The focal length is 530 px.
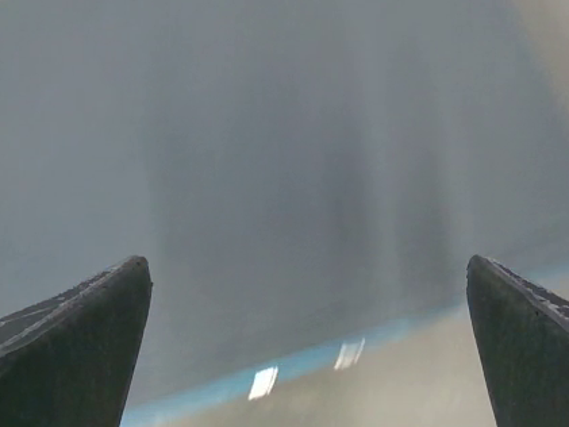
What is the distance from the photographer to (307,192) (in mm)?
289

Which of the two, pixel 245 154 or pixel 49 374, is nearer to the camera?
pixel 49 374

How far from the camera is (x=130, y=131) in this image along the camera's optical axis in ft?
1.053

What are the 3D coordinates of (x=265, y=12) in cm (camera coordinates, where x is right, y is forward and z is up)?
(-1.1, 30.7, 11.8)

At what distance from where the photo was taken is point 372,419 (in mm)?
305

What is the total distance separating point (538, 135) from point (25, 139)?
0.992ft

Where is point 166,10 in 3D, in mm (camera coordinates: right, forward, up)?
(-72, 324, 125)

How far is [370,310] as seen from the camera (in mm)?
273

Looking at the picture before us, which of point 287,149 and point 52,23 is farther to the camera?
point 52,23

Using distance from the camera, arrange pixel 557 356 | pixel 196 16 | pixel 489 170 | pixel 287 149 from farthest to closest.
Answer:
pixel 196 16 → pixel 287 149 → pixel 489 170 → pixel 557 356

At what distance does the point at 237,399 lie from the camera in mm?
325

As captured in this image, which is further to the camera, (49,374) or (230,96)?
(230,96)

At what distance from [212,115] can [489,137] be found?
155 millimetres

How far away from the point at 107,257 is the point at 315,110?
0.147 meters

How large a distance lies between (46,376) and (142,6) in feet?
0.935

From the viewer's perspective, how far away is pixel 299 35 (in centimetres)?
30.1

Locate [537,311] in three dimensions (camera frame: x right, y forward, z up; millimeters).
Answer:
(49, 101, -19)

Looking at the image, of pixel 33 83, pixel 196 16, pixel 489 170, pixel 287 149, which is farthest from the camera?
pixel 33 83

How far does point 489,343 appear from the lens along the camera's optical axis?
0.419ft

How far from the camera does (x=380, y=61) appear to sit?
0.287 metres

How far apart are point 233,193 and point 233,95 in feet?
0.189

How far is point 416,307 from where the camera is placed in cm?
26.8

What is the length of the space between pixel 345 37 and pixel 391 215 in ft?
0.342
